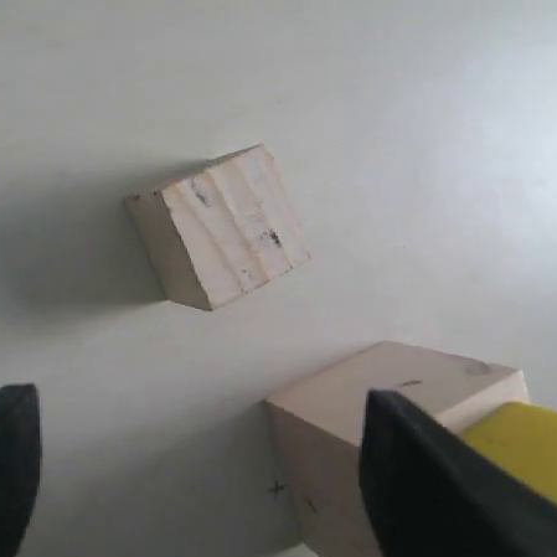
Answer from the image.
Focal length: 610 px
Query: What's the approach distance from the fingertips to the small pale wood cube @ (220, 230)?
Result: 119 mm
